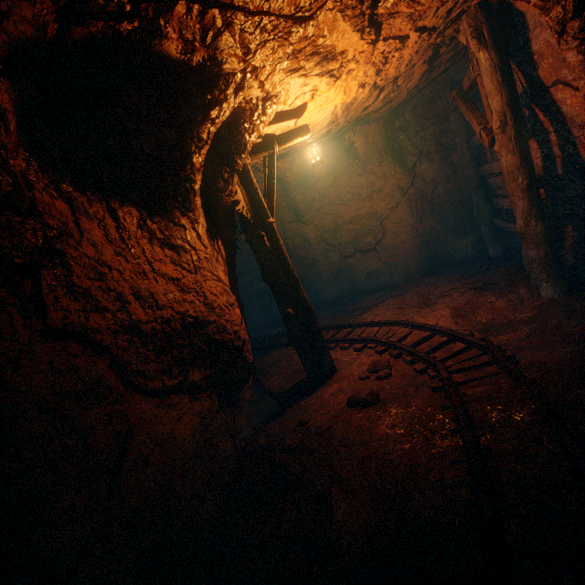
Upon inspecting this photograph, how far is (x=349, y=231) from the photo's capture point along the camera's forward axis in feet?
30.7

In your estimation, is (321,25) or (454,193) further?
(454,193)

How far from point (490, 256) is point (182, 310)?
8254 mm

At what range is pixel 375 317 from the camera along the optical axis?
6.95 m

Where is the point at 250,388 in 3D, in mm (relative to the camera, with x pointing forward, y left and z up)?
(4750, 675, -1566)

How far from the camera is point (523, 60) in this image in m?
4.25

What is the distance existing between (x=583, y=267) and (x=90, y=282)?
7004mm

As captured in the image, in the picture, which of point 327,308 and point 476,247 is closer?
point 476,247

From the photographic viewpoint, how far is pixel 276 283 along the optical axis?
5008 millimetres

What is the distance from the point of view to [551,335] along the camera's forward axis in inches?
161

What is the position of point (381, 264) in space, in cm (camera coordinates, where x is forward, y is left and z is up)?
(930, -284, 89)

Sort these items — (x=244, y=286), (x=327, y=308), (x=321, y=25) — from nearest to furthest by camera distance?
(x=321, y=25), (x=327, y=308), (x=244, y=286)

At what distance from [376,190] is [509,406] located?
692cm

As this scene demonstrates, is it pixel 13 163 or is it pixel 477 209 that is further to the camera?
pixel 477 209

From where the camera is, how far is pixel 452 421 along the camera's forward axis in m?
3.19

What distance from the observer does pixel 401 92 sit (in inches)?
243

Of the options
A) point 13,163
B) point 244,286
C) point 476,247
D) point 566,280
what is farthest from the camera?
point 244,286

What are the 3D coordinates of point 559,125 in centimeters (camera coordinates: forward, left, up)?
(439, -401, 250)

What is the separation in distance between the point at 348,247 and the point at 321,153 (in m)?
2.99

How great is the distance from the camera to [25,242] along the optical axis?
2283mm

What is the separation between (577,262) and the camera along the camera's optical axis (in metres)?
4.90

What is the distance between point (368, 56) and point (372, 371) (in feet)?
16.0

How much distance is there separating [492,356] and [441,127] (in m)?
6.71
